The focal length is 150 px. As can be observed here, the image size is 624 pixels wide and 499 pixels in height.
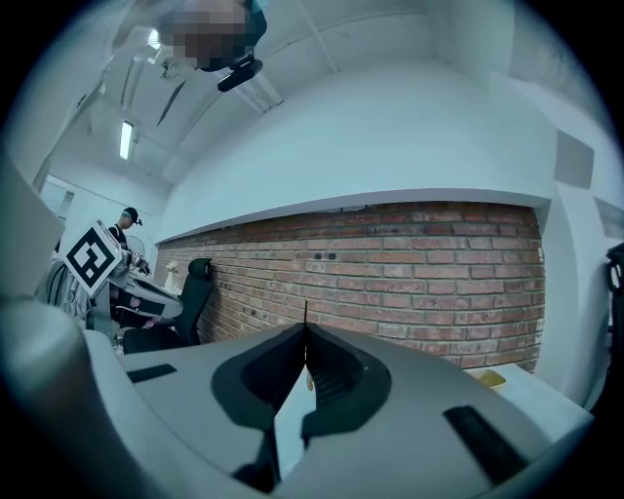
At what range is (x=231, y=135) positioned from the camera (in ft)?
4.801

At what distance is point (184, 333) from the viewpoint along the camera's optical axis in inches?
31.40

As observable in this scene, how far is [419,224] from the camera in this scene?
1.737 feet

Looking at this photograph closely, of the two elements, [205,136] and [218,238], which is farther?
[205,136]

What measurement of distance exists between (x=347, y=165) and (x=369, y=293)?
561 millimetres

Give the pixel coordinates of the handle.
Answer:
[304, 312]

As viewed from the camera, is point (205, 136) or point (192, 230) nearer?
point (192, 230)

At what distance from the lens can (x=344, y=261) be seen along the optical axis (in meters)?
0.644

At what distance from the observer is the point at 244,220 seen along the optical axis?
0.941 m

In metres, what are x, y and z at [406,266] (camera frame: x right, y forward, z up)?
(0.378, 0.524, -0.058)

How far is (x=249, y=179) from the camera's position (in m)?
0.927

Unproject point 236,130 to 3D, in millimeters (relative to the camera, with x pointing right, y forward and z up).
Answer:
(-948, 1455, 1560)

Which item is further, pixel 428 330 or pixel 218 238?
pixel 218 238

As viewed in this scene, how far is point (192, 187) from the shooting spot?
1647 mm

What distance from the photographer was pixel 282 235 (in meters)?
0.843

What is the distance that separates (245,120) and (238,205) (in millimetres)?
1513

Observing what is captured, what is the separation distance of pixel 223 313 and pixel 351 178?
1.158 meters

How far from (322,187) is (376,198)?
238mm
